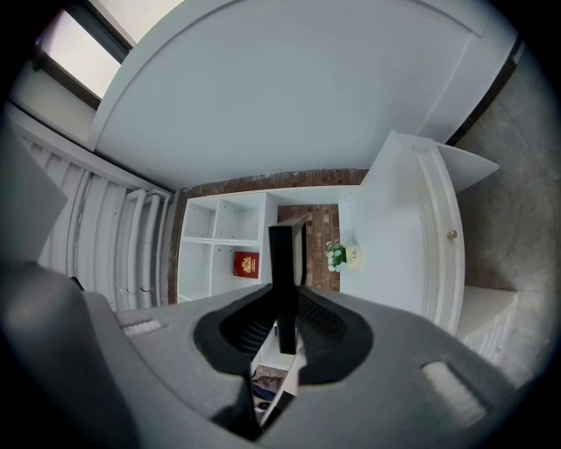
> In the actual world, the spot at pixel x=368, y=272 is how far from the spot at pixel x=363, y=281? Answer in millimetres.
Roughly 83 millimetres.
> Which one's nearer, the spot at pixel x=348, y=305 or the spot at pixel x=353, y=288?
The spot at pixel x=348, y=305.
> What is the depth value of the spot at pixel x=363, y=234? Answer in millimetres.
Roughly 614 millimetres.
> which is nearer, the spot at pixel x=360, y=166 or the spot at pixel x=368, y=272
The spot at pixel x=368, y=272.
